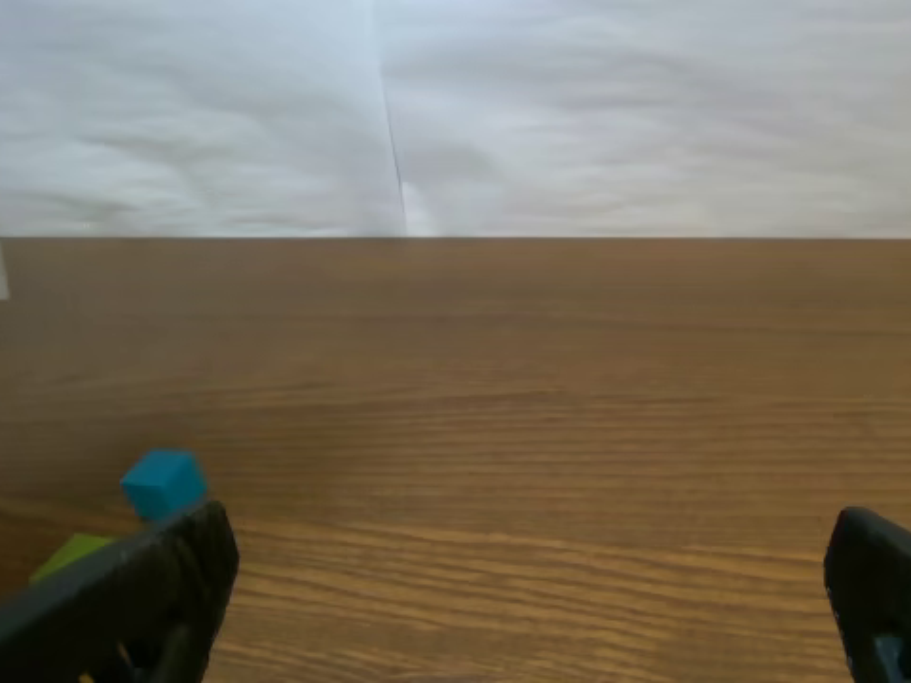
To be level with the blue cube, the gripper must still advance 18.2 centimeters.
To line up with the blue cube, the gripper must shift left.
